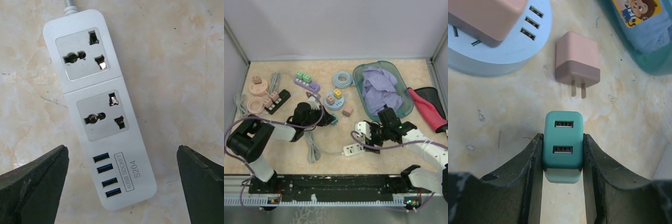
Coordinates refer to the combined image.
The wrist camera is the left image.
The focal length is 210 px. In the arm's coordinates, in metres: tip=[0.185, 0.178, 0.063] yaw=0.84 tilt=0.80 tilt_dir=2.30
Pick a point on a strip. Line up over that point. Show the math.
Strip: pixel (100, 105)
Where the gripper would land: (121, 143)
Error right in the image ≈ -0.016 m
Error up in the image ≈ 0.030 m
Image right, in the arm's axes = (cos(yaw), sin(yaw)) = (cos(0.84), sin(0.84)) = (0.667, 0.745)
Image up, in the arm's axes = (-sin(yaw), cos(yaw)) = (-0.745, 0.667)
Move = error right · image right + error up · image up = -0.016 · (0.667, 0.745) + 0.030 · (-0.745, 0.667) = (-0.033, 0.008) m
Target = tip + move = (0.185, 0.178) + (-0.033, 0.008) = (0.152, 0.186) m
Distance to move = √((-0.033)² + 0.008²) = 0.034 m
Lined up before the move (within 0.02 m)? 0.034 ≥ 0.02, so no
